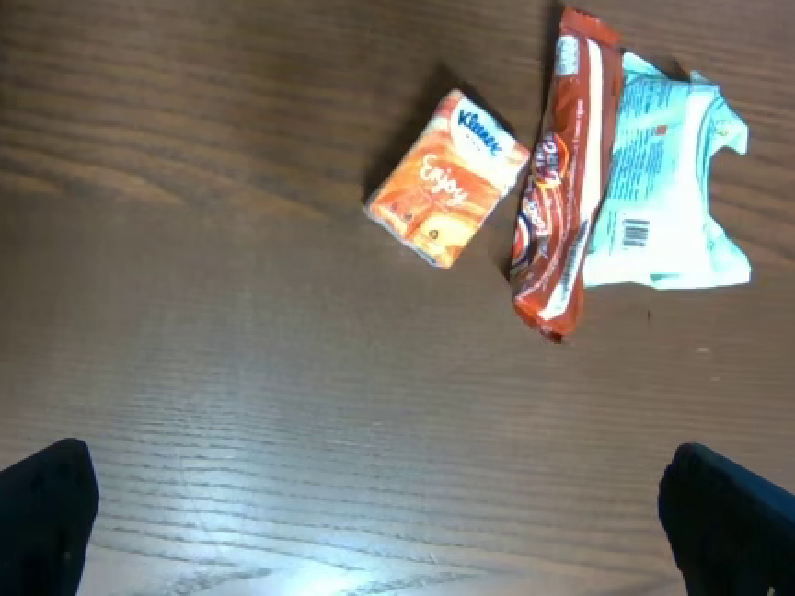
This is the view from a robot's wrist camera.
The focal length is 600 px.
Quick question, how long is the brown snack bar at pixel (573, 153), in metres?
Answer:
0.162 m
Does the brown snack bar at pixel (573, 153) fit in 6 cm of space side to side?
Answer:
yes
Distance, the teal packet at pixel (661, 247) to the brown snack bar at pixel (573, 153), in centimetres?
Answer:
6.3 cm
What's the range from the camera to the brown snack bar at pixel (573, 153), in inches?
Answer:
11.7 in
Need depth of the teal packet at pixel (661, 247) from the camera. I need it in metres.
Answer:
0.294 m
